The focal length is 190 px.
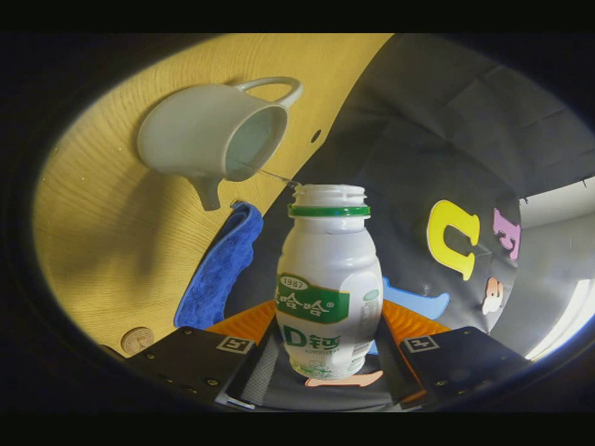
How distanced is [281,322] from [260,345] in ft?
0.08

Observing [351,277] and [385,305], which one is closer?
[351,277]

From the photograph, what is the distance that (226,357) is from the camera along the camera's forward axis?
0.169 ft

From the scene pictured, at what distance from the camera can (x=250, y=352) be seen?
6.0cm

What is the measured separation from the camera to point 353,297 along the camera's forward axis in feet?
0.26

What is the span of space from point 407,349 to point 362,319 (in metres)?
0.03

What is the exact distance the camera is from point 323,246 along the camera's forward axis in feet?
0.27

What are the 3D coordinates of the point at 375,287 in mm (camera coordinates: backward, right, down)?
(-84, 39, 36)

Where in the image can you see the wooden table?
(104, 248)

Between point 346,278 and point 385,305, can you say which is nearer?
point 346,278

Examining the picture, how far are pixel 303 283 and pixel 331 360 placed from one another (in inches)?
2.59

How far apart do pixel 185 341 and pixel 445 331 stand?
139mm

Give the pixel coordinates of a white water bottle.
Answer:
(328, 279)

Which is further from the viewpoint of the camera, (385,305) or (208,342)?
(385,305)

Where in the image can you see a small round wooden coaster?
[137, 340]

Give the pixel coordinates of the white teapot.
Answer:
[200,142]

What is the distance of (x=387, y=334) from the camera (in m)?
0.08

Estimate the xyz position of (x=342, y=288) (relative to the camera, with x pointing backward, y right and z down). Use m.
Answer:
(-0.076, 0.019, 0.032)

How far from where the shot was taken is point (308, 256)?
0.08m

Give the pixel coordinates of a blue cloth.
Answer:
[219, 266]

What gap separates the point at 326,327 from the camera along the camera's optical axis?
79mm

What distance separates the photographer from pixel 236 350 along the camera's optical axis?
0.06 m
